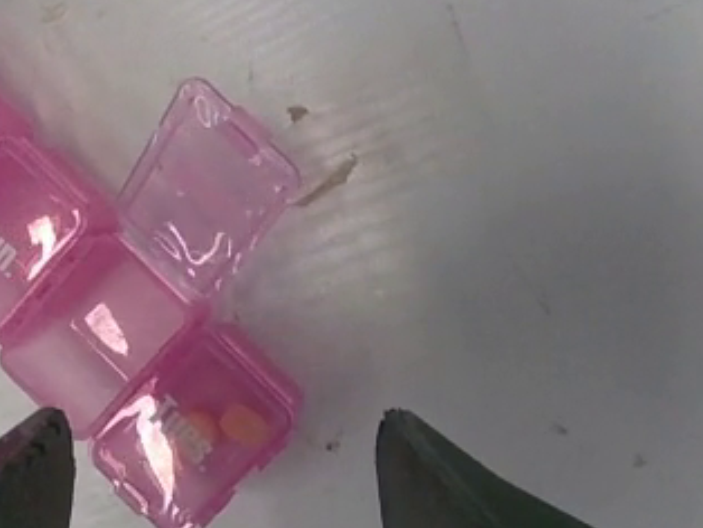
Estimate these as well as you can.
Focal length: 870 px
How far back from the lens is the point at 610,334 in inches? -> 7.3
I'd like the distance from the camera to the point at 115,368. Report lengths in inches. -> 6.9
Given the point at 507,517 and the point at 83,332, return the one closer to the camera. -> point at 507,517
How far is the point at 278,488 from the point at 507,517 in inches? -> 4.1
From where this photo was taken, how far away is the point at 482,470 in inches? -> 4.5
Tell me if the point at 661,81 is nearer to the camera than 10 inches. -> yep
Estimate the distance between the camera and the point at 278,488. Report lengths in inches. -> 7.6
